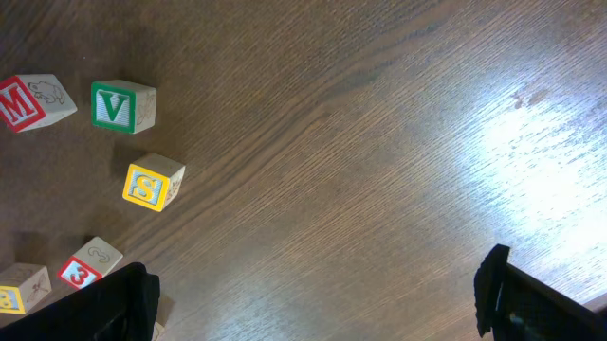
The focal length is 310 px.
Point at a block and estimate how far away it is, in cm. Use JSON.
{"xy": [36, 103], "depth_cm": 20.7}
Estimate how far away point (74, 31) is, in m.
0.220
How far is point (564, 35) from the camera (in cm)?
21.1
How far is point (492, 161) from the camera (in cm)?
24.3
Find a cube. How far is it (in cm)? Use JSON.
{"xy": [155, 175], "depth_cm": 22.2}
